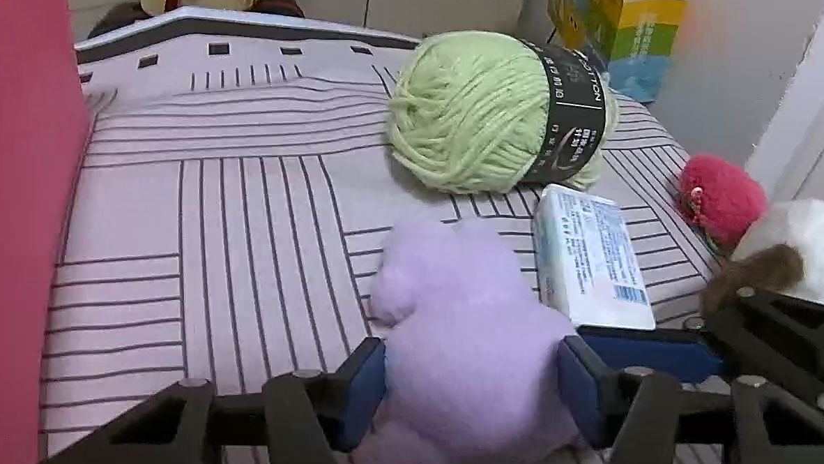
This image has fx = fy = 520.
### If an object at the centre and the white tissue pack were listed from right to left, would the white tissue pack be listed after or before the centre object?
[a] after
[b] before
[b] before

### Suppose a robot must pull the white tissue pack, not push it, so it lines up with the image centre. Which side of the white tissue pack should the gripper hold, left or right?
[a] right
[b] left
[b] left

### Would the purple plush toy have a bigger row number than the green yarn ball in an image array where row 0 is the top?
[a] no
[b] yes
[b] yes

